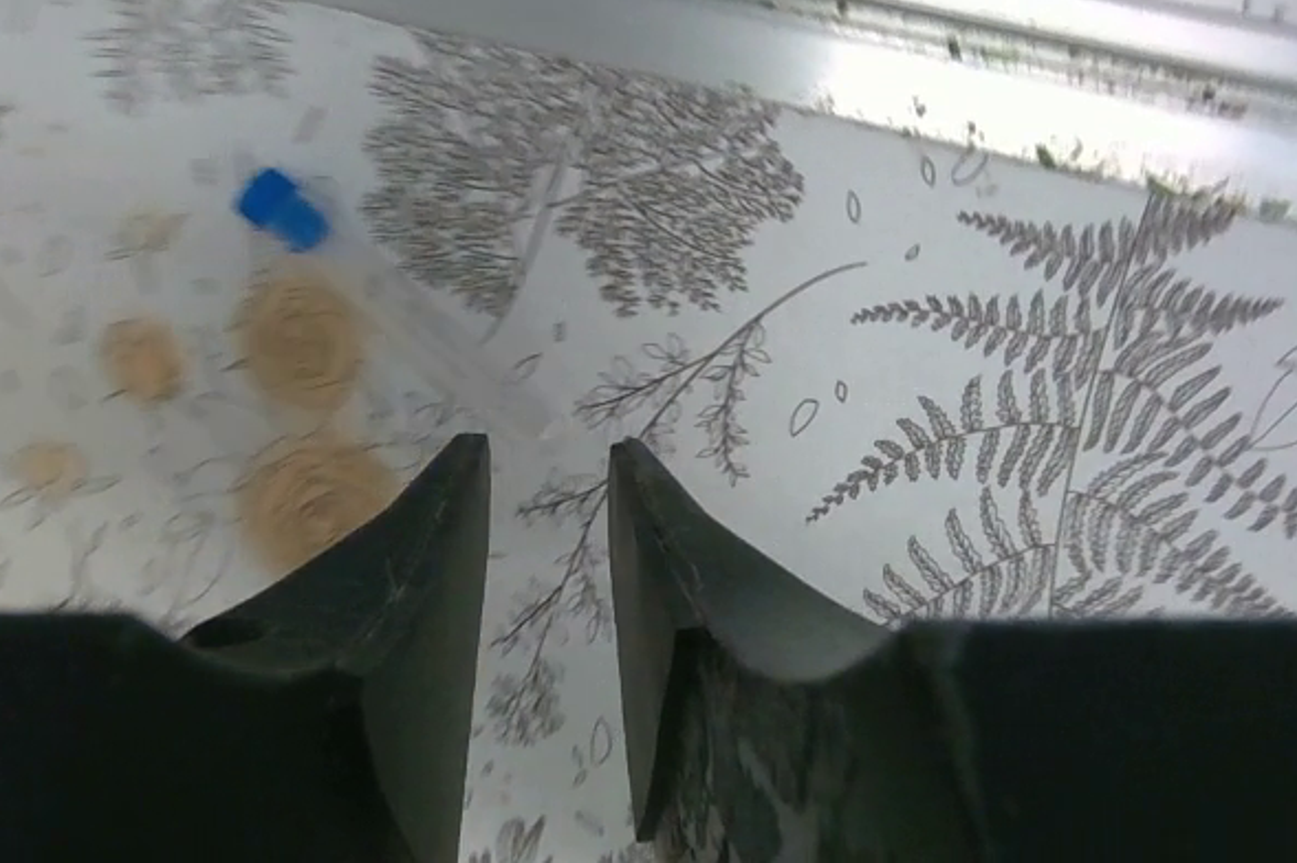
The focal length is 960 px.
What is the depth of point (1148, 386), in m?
0.185
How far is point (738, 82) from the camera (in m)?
0.189
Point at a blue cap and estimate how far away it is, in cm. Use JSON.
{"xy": [267, 203], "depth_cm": 20.2}
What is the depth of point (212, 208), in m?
0.207
